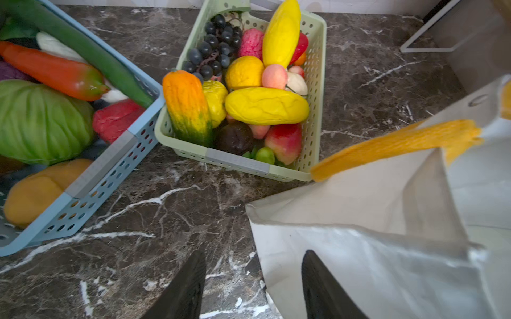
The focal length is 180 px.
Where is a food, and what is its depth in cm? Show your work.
Position in the image: (265, 105)
Endpoints: (225, 106), (308, 106)
Apparent span = 308 - 225 = 83 px
Physical span ≈ 11.9 cm
Distance = focal length × physical span / apparent span = 180 × 11.9 / 83 = 25.8 cm
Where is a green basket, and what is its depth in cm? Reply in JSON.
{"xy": [314, 82], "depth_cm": 30.3}
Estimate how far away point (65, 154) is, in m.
0.206
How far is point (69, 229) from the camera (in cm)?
21.7
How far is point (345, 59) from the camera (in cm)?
43.3
